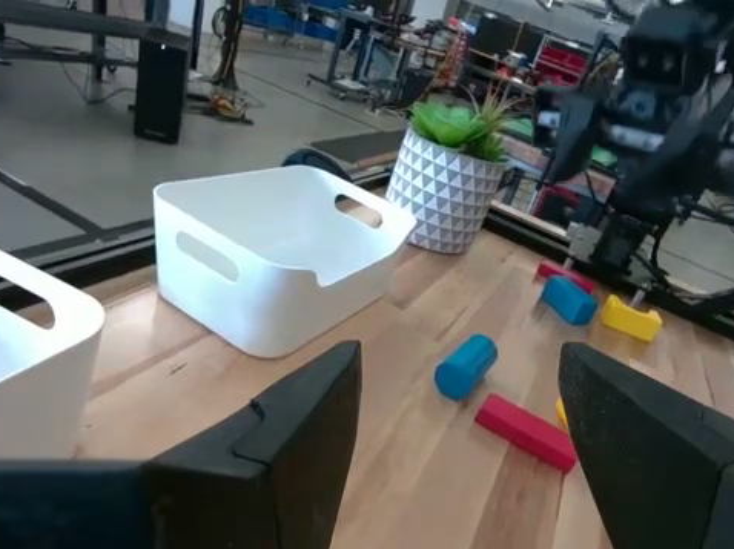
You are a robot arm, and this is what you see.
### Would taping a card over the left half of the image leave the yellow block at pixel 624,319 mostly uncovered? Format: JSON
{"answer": "yes"}

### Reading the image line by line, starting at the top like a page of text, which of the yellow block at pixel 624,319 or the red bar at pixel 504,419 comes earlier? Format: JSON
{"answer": "the yellow block"}

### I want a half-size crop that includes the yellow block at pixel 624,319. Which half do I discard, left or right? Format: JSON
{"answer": "left"}

